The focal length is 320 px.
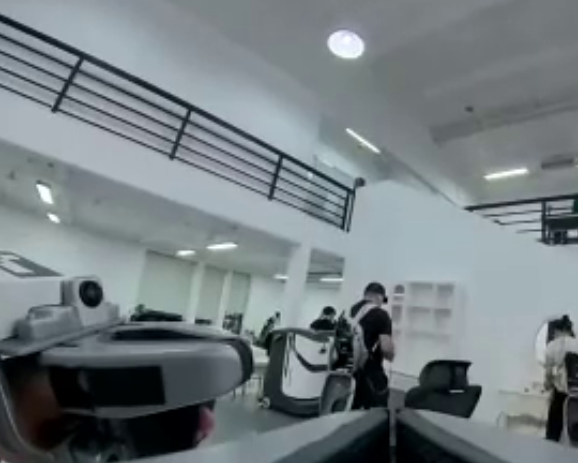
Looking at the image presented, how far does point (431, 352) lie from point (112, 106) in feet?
16.614

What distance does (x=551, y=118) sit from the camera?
15.937 feet

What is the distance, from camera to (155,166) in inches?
165.39

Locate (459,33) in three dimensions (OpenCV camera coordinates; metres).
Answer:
(2.511, -3.305, 4.289)

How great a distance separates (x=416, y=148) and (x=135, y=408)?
7.716 metres

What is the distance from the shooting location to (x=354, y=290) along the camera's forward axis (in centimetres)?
497.7

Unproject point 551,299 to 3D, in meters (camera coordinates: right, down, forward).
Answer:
(2.740, 0.723, 2.625)

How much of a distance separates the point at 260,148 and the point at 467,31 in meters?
3.839

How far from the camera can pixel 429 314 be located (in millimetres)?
3650

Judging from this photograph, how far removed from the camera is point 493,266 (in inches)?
127.08

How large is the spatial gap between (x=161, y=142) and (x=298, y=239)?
2.346m

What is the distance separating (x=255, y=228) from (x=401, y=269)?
2141mm

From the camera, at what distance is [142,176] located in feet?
13.493

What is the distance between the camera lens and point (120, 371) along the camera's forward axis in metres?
0.153

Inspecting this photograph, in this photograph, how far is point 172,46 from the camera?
4.613m

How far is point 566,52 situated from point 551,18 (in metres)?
0.741

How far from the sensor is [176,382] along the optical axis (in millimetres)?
152

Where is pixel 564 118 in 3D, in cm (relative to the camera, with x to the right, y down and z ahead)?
(523.2, -241.3, 468.3)
